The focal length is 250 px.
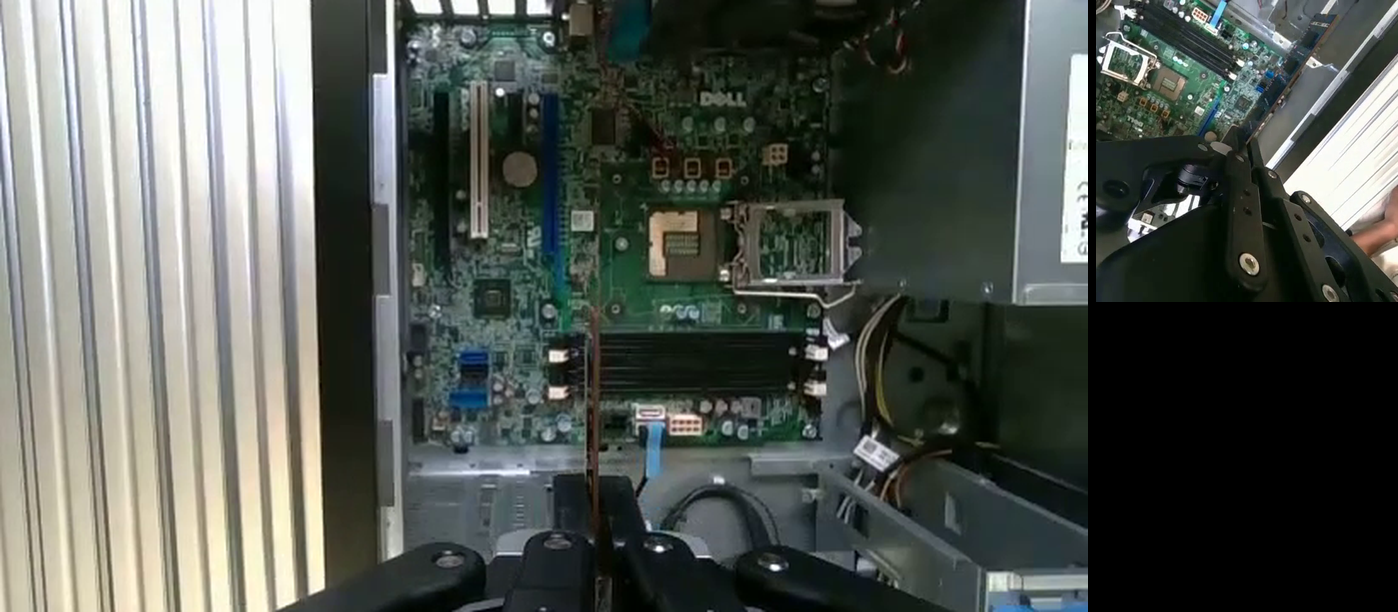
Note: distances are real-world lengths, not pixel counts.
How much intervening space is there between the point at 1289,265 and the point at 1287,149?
0.18m

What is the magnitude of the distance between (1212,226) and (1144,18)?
12.97 inches

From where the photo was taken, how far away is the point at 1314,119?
0.23 m

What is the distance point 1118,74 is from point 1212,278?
0.36 meters

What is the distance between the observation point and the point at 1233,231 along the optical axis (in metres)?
0.07

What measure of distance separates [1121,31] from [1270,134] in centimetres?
24.8

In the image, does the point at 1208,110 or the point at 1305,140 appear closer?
the point at 1305,140

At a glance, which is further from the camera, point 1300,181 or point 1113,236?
point 1300,181

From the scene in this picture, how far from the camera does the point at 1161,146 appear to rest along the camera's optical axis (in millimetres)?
96

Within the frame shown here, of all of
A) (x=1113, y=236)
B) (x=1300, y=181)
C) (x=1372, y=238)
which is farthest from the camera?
(x=1372, y=238)

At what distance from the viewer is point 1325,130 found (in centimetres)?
23.6

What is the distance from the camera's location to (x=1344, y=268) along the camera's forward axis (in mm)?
92

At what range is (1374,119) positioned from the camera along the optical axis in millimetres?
423

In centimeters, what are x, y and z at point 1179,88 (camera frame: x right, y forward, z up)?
(-10.1, 36.4, 9.3)

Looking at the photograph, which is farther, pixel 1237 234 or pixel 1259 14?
pixel 1259 14

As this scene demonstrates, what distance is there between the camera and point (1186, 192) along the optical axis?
0.339ft

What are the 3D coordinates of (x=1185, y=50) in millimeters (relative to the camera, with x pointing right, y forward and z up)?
(-85, 336, 139)

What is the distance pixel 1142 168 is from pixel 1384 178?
51.2 centimetres

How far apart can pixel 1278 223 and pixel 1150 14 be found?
331mm

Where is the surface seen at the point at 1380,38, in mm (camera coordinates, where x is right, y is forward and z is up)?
(105, 202, 89)

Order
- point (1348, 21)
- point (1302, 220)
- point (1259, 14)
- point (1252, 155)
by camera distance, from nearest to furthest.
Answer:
point (1302, 220) → point (1252, 155) → point (1348, 21) → point (1259, 14)

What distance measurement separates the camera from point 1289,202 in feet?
0.32

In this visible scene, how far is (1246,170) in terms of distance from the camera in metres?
0.11
